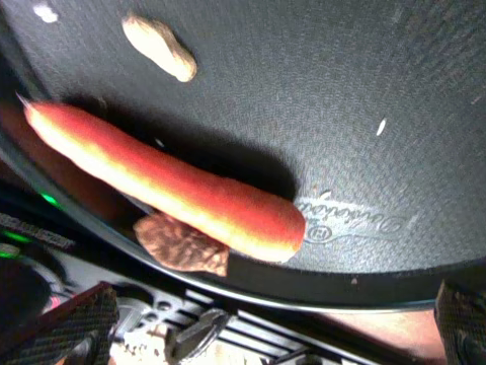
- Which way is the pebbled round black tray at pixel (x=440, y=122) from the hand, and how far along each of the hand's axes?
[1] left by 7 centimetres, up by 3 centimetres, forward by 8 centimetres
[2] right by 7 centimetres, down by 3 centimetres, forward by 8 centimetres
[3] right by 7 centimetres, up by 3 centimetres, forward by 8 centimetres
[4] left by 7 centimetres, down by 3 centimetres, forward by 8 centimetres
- 3
